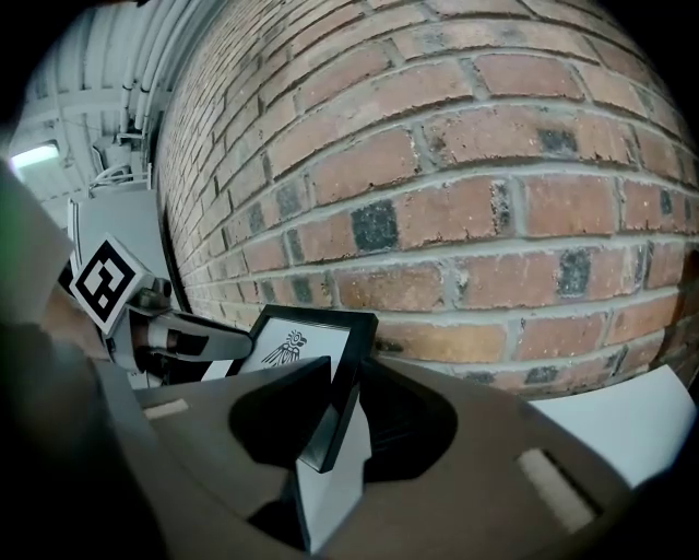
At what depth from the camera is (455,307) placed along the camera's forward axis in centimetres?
12.9

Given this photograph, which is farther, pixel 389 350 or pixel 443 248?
pixel 389 350

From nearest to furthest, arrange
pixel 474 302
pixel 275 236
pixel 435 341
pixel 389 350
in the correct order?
pixel 474 302 → pixel 435 341 → pixel 389 350 → pixel 275 236

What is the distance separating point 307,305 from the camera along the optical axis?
0.218 metres

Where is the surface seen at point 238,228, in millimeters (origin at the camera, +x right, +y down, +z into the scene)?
(-194, -87, 252)

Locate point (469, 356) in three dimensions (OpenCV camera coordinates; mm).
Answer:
(118, 77, 133)

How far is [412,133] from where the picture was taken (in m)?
0.104

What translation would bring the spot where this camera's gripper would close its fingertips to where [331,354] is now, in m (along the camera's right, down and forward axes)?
(-0.007, 0.007, 0.014)

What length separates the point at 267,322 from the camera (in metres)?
0.163

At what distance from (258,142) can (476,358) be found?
375 mm

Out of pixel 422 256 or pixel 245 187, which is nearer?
pixel 422 256

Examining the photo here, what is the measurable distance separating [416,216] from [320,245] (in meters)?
0.103

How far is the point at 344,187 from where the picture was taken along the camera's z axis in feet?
0.480

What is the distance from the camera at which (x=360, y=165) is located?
13.2 centimetres

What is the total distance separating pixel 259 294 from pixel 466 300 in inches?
11.91

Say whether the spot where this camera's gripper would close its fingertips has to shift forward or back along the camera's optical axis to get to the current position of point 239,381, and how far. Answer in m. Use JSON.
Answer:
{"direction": "back", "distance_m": 0.048}

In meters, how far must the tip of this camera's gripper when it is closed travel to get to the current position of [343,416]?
0.045

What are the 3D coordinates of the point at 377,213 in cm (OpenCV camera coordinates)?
(2.5, -5.7, 14.0)

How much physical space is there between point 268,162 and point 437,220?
0.217 metres

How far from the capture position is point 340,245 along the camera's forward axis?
0.549 ft

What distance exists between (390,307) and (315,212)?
0.419 feet

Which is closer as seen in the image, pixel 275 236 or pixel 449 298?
pixel 449 298

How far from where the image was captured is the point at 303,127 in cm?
14.3

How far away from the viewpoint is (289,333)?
0.144 m

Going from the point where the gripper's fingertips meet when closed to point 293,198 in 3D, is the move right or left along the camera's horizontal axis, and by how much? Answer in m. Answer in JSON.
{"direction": "left", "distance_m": 0.060}

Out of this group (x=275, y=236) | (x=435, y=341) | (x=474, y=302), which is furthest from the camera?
(x=275, y=236)

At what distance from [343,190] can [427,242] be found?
91 millimetres
